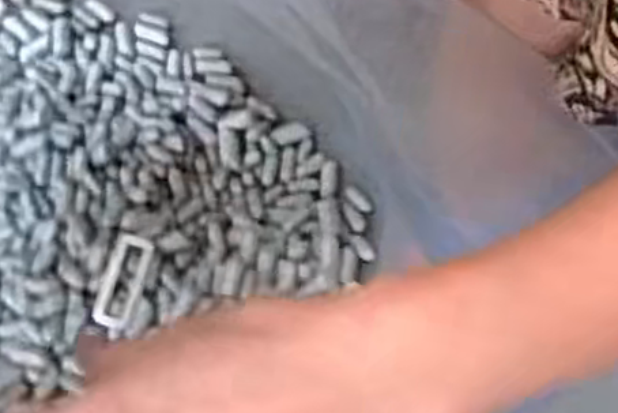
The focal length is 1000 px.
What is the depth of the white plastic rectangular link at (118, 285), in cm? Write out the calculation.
Opposite edges: (139, 235), (105, 334)
Physical span ~ 4.5 cm
Apparent span = sqrt((139 - 105)**2 + (334 - 235)**2) = 105 px
Distance from the camera = focal length * physical span / apparent span = 1000 * 4.5 / 105 = 42.9 cm
